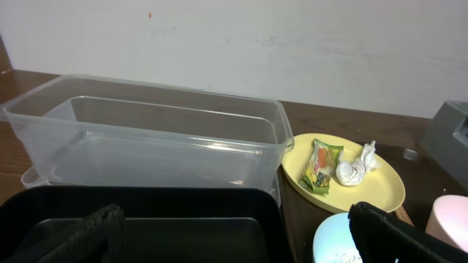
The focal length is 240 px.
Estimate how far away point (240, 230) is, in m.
0.275
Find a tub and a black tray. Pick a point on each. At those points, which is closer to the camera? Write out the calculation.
Tub: pixel (147, 131), depth ≈ 24.4 cm
Black tray: pixel (147, 220), depth ≈ 27.1 cm
Compare the depths: 24.4 < 27.1
Closer: tub
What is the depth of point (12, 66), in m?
0.589
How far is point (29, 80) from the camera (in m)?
0.549
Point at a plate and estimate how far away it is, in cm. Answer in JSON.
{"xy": [384, 191], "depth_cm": 35.0}
